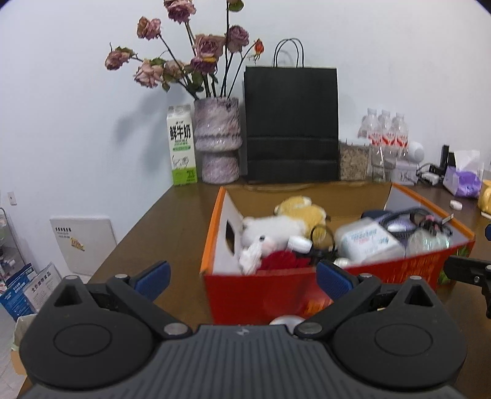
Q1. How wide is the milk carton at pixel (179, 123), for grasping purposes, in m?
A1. 0.07 m.

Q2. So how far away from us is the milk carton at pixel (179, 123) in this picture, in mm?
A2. 598 mm.

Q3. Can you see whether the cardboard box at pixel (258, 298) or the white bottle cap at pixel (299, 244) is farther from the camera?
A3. The white bottle cap.

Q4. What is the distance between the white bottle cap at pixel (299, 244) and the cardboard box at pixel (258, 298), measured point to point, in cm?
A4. 11 cm.

